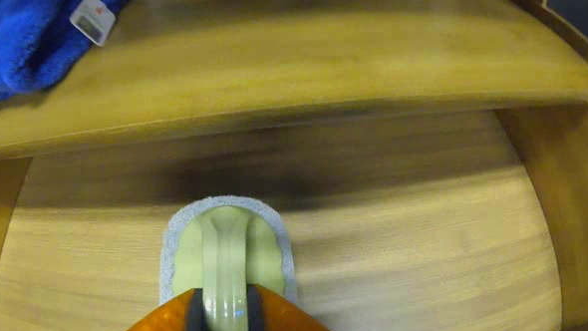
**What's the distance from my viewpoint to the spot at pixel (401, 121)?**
The camera is 28.8 centimetres from the spot at pixel (401, 121).

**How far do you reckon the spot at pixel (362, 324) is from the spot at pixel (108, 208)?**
It comes to 22.9 centimetres.

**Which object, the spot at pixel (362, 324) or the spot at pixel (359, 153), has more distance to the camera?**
It's the spot at pixel (359, 153).

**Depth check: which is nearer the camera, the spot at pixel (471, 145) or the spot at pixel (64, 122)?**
The spot at pixel (64, 122) is closer to the camera.

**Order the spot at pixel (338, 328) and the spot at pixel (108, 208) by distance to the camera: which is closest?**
The spot at pixel (338, 328) is nearer.

